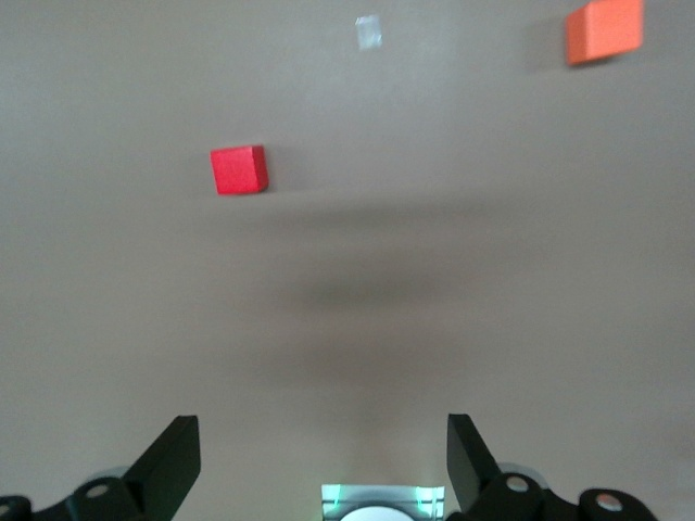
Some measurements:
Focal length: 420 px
Q1. How far are you from the red block at (240, 170)? Measure from the fingertips.
A1. The fingertips are 36.0 centimetres from the red block at (240, 170).

